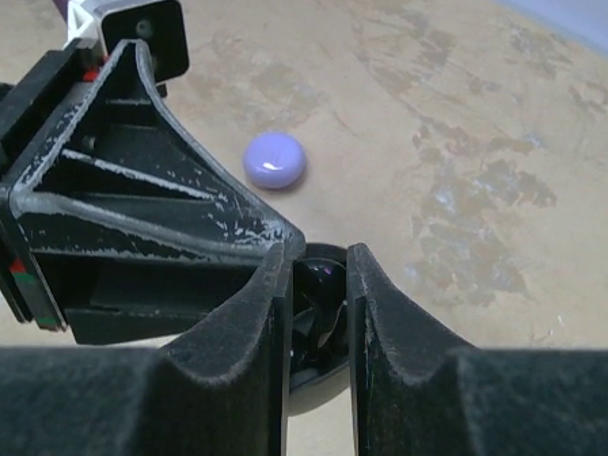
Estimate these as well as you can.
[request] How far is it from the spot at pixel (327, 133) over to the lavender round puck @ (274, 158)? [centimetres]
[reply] 6.2
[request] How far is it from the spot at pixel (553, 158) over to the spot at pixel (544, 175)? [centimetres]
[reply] 2.1
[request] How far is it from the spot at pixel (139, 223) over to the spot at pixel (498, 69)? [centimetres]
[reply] 43.4
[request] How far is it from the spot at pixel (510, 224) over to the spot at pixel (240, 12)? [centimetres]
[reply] 33.8
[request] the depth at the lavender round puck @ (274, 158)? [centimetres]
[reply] 42.0
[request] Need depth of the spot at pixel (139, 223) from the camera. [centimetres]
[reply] 15.3
